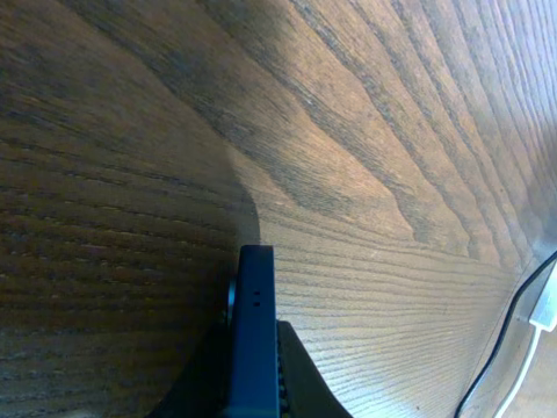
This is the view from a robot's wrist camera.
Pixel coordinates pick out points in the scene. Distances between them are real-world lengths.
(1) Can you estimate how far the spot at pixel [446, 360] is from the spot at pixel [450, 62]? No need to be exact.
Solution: approx. 9 inches
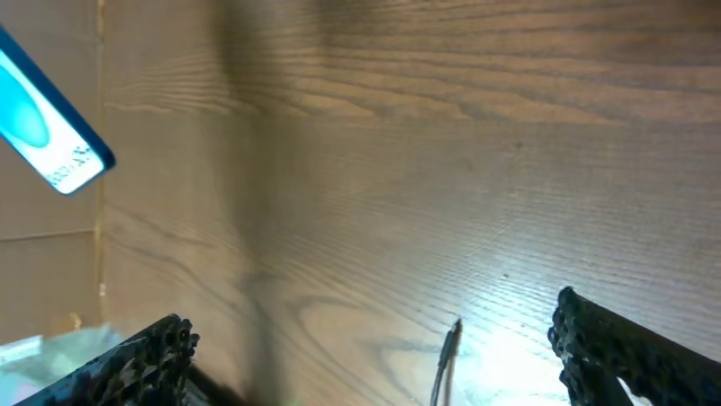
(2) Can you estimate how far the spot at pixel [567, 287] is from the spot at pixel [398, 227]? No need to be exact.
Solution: approx. 5 inches
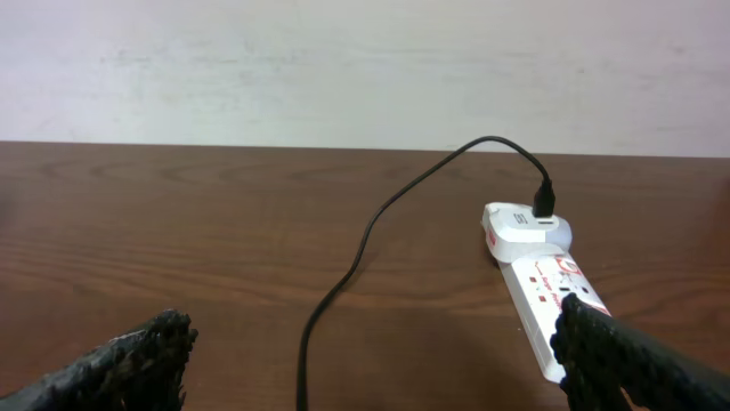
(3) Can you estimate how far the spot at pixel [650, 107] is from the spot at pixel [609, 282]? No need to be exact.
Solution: approx. 15 inches
